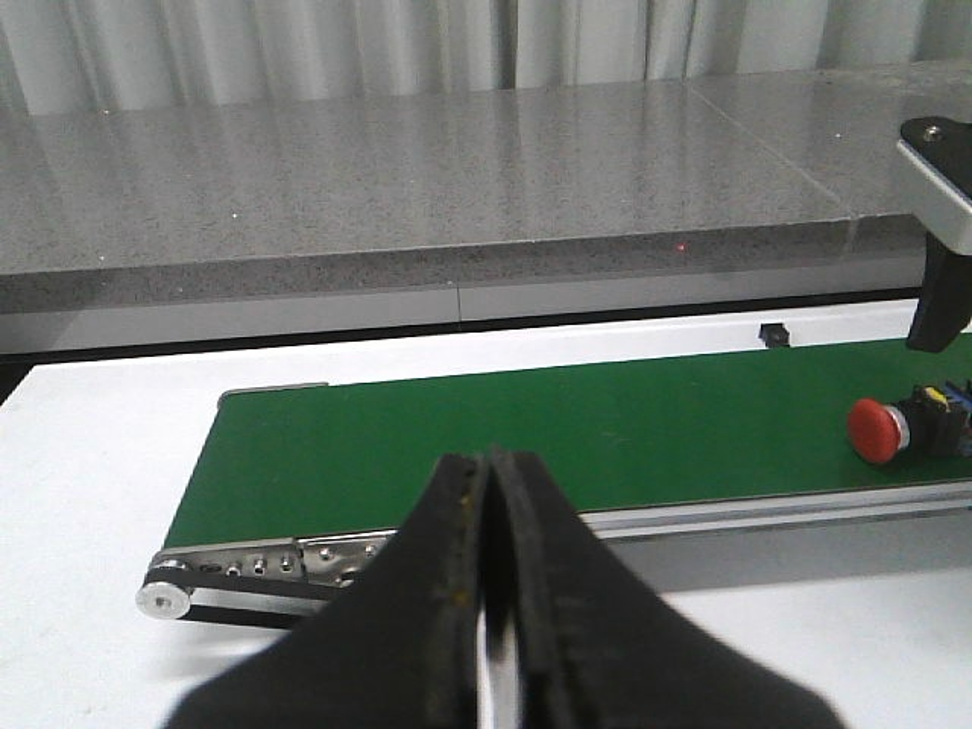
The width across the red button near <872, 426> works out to 0.028 metres.
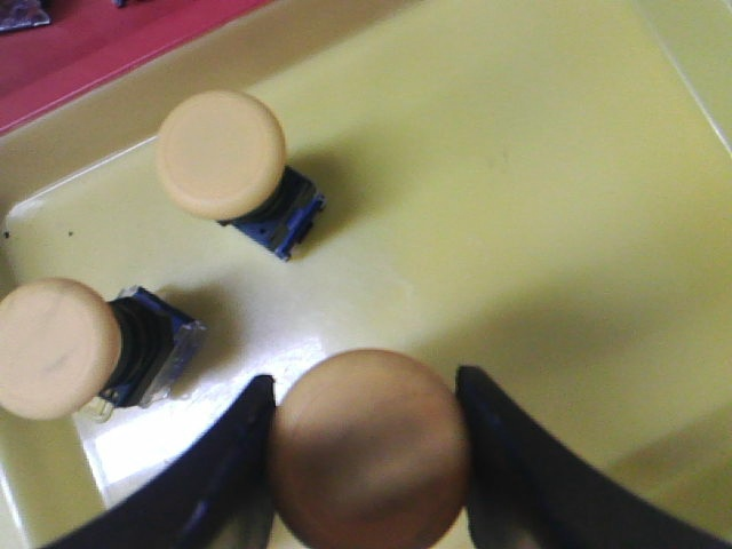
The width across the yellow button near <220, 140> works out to 0.038 metres.
